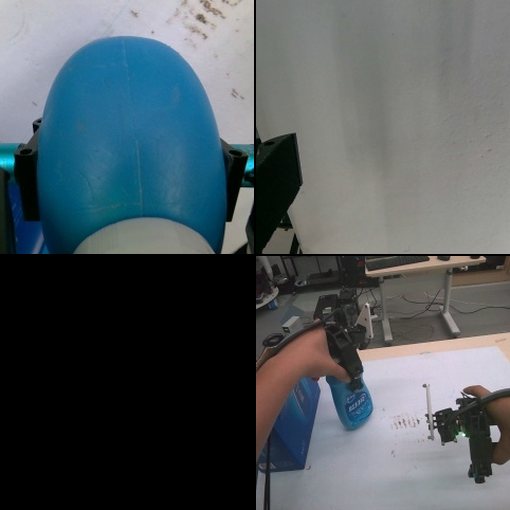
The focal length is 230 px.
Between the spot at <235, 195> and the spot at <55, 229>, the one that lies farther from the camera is the spot at <235, 195>.
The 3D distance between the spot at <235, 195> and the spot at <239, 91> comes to 180 millimetres.
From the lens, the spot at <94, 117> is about 72 millimetres away.
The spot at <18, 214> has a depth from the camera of 182 millimetres.
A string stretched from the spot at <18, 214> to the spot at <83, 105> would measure 155 millimetres.
